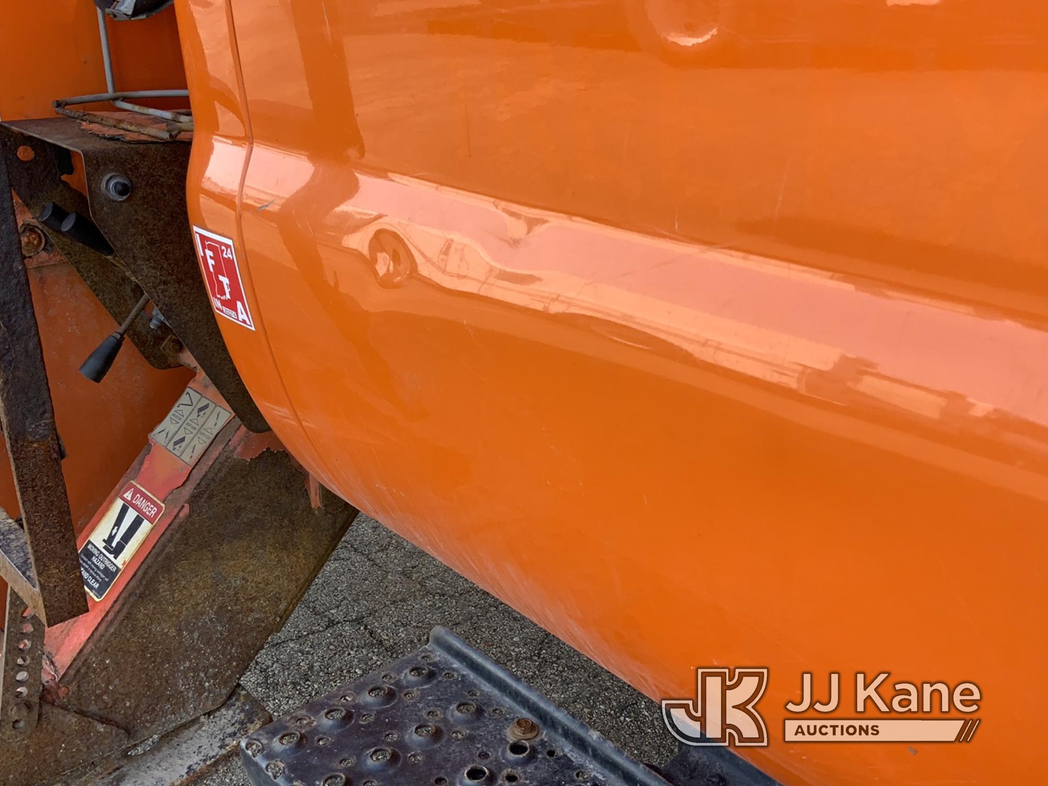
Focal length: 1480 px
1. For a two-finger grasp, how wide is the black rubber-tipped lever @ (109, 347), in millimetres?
28 mm
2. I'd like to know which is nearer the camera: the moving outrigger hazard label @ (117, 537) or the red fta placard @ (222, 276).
The red fta placard
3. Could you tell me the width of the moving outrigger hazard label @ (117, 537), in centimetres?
7 cm
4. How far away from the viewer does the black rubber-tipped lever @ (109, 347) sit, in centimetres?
211 cm
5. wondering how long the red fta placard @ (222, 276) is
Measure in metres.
0.13 m
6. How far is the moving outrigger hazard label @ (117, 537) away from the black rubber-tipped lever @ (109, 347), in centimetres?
30 cm
